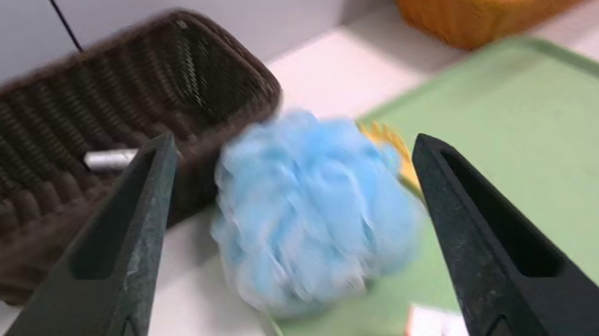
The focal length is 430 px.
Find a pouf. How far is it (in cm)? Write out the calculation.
Position in the image: (310, 213)
Edges: (283, 112), (344, 300)
Apparent span = √((344 − 283)² + (300 − 112)²) = 198 px
True span ≈ 11.9 cm
Depth = focal length × true span ÷ apparent span = 430 × 11.9 ÷ 198 = 25.8 cm
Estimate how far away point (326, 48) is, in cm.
51.0
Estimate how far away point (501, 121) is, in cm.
37.0
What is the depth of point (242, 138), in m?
0.268
